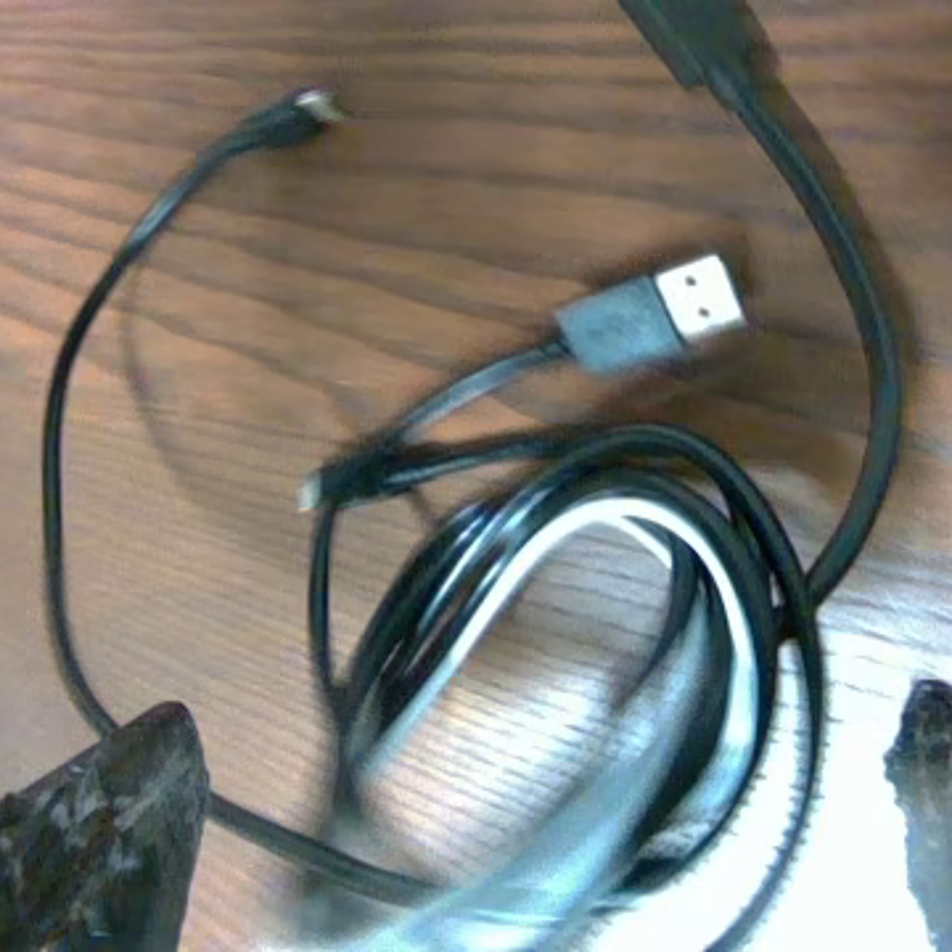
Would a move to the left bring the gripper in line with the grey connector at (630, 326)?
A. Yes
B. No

B

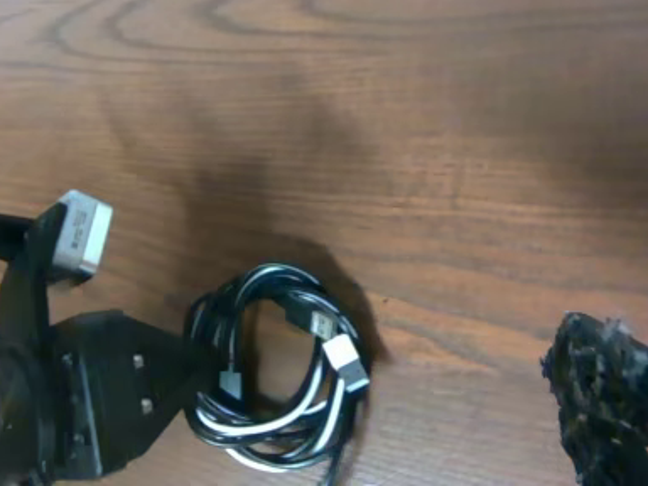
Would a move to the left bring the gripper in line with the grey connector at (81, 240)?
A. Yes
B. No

A

